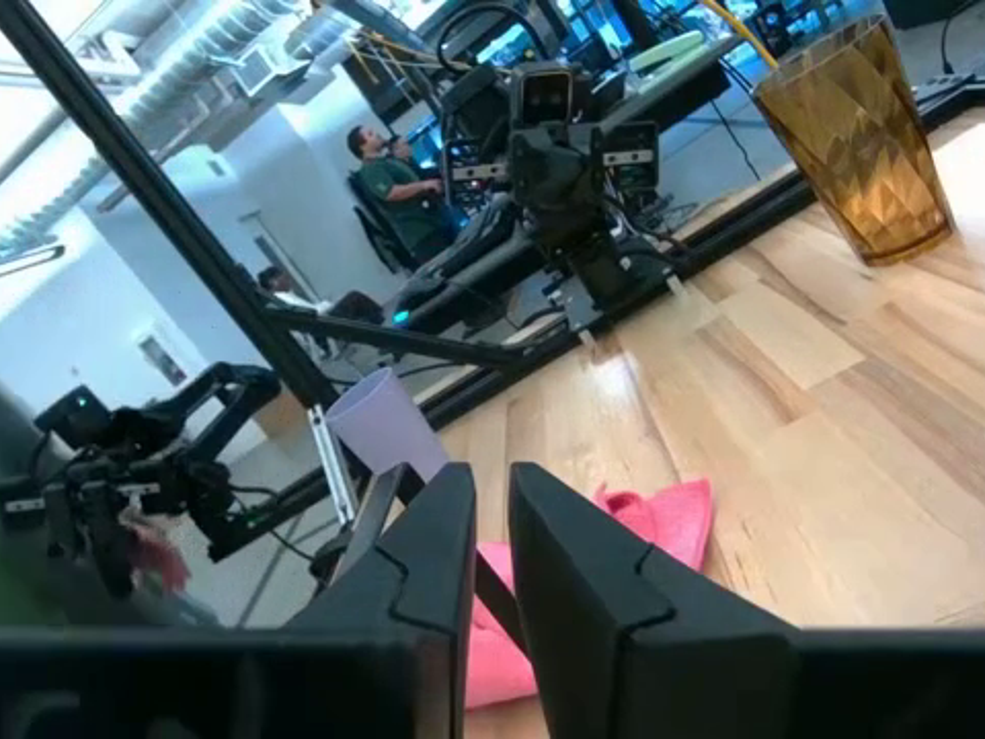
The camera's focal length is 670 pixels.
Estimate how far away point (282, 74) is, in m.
4.71
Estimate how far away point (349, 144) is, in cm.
478.3
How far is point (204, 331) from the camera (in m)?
4.69
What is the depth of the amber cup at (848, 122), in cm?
48.1
